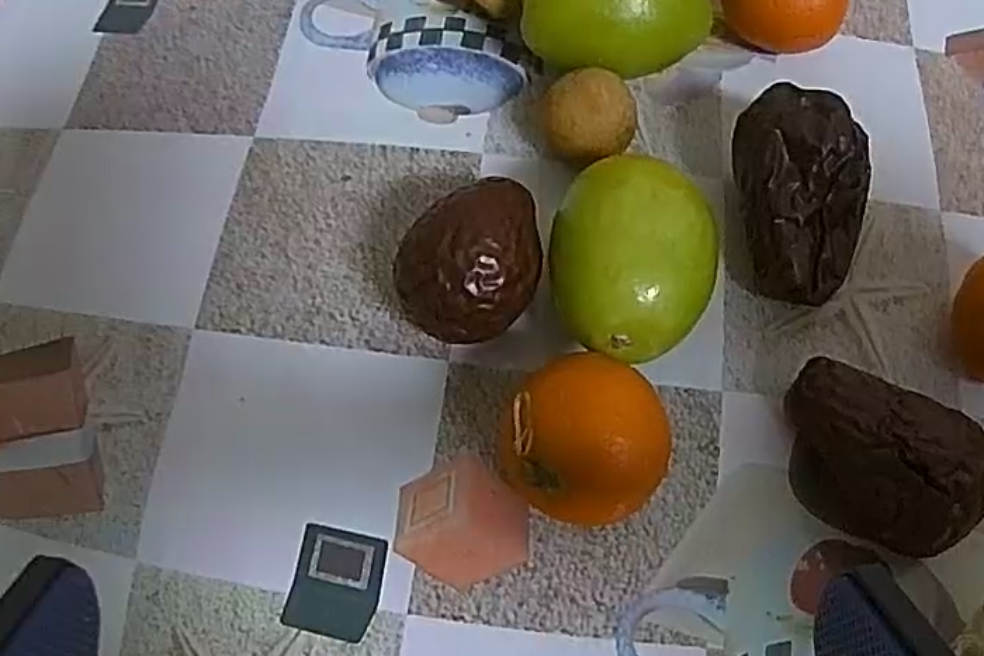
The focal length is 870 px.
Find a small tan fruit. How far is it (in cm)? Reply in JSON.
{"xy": [586, 106], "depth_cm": 21.2}
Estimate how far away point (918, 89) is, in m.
0.233
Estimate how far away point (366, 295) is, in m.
0.217
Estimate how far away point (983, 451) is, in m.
0.165
